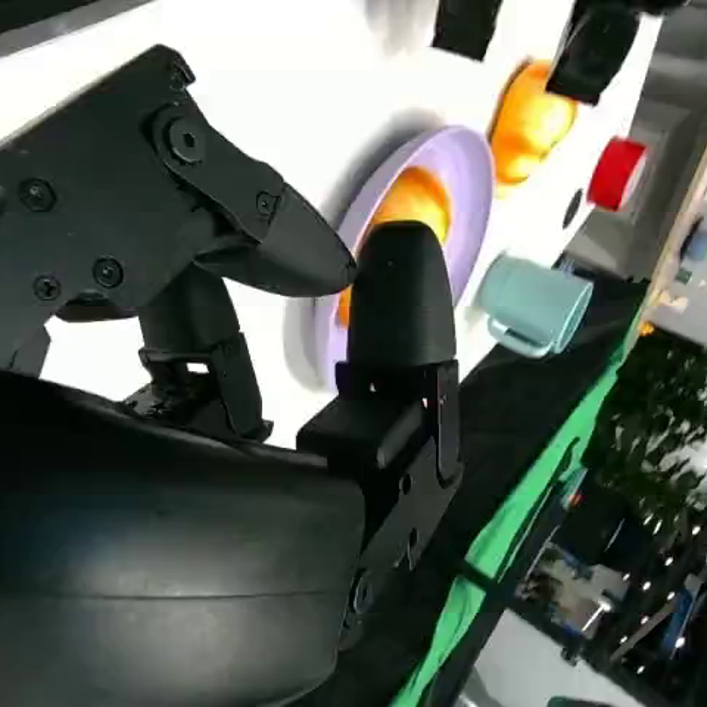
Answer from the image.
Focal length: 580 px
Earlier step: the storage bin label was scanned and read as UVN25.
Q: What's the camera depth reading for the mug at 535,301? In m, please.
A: The mug at 535,301 sits about 0.567 m away.
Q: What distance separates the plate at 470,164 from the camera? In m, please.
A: I'd say 0.397 m.
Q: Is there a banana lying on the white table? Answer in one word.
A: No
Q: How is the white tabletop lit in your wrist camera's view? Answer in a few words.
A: Very bright, nearly overexposed
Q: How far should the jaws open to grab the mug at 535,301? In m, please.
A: 0.116 m or so.
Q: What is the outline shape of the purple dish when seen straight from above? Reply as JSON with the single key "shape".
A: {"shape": "round"}
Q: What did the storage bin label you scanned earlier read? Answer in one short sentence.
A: The storage bin label read UVN25.
